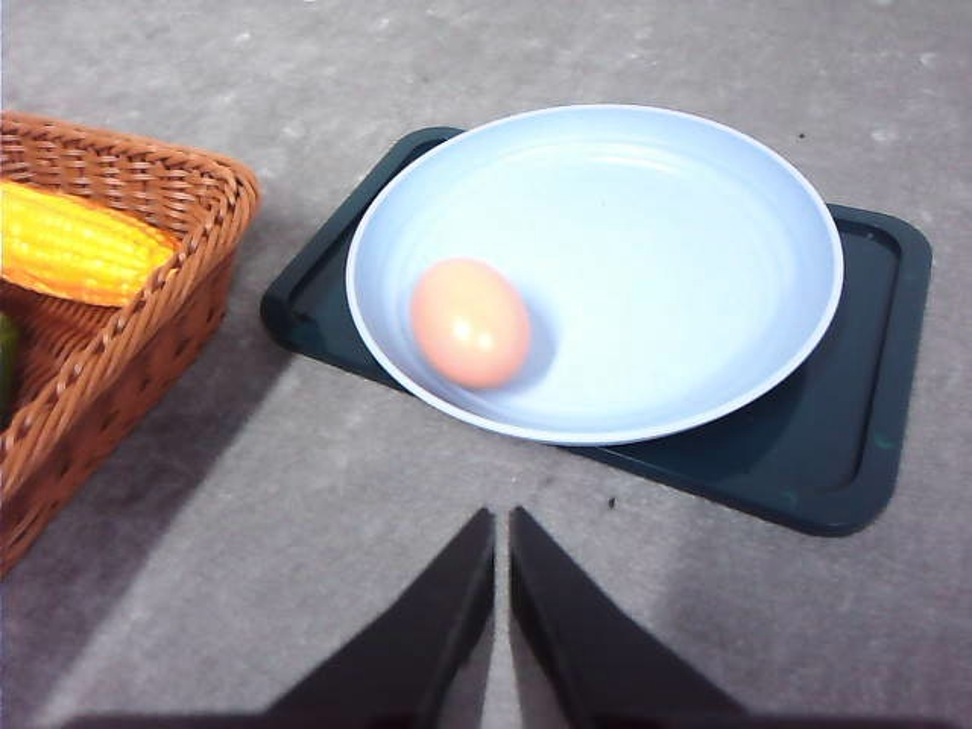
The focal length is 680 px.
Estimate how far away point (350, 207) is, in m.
0.348
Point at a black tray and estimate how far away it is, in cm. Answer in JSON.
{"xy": [805, 459], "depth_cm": 24.4}
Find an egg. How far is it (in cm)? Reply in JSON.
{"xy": [471, 319], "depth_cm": 24.9}
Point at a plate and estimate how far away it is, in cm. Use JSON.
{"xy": [670, 254], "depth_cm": 30.5}
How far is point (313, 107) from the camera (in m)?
0.424
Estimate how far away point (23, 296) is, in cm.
32.3
